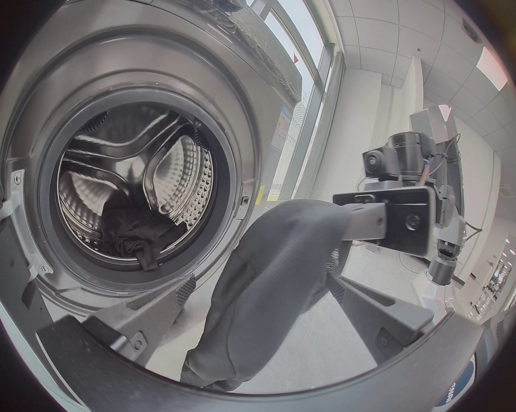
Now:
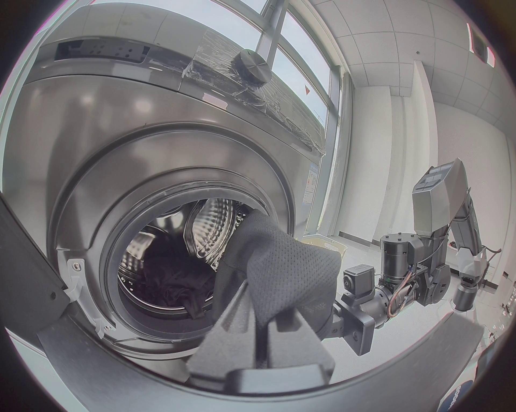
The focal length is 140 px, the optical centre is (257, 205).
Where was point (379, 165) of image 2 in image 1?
[357, 145]
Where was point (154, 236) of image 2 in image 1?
[112, 186]
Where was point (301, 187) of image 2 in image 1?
[270, 126]
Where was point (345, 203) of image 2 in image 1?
[320, 178]
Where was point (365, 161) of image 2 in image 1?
[344, 139]
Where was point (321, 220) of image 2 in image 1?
[295, 192]
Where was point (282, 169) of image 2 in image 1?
[248, 96]
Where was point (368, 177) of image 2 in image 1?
[346, 156]
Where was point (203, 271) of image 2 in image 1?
[162, 222]
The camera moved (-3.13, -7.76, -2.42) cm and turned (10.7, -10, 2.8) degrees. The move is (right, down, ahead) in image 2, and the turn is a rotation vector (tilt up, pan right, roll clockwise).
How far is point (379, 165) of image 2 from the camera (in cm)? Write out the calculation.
Match in image 1: (357, 145)
Lens distortion: too large to triangulate
Depth by eye ≈ 170.0 cm
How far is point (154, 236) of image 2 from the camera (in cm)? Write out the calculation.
Match in image 1: (112, 186)
Lens distortion: too large to triangulate
Depth by eye ≈ 38.0 cm
